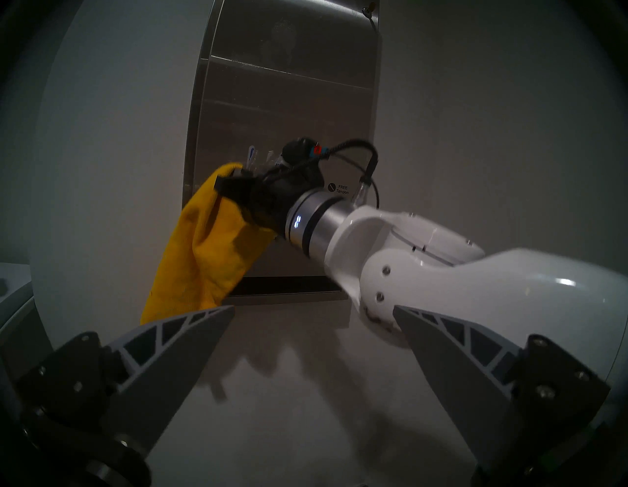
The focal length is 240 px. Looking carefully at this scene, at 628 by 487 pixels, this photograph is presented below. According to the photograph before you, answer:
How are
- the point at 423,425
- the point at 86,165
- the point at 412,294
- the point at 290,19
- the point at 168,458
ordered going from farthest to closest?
the point at 423,425 > the point at 168,458 > the point at 290,19 > the point at 86,165 > the point at 412,294

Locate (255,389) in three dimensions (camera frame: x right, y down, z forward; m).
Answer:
(-0.126, 0.317, 0.496)

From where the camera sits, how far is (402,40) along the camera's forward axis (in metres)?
0.50

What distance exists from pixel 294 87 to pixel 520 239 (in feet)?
1.75

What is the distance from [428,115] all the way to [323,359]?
2.173 feet

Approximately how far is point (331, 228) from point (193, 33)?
0.41 m

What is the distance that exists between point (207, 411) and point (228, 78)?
24.83 inches

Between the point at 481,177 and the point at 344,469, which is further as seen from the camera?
the point at 344,469

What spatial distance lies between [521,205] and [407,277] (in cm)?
48.5

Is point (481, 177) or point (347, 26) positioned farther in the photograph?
point (481, 177)

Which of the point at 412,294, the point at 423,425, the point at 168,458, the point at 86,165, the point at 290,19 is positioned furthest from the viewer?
the point at 423,425

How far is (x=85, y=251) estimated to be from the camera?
0.33m

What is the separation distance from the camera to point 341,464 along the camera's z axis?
2.109 ft

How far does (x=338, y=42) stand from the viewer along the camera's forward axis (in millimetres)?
385

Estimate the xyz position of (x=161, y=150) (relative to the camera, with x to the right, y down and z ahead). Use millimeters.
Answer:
(-240, -149, 348)

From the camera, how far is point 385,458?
26.47 inches

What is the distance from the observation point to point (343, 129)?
16.54 inches

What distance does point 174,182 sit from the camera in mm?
363

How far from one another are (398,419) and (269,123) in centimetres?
87.4

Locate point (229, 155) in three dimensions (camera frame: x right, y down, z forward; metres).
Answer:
(-0.128, -0.136, 0.353)

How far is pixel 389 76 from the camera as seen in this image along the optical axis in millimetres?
504

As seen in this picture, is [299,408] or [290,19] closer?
[290,19]

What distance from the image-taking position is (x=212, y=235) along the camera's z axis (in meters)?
0.29
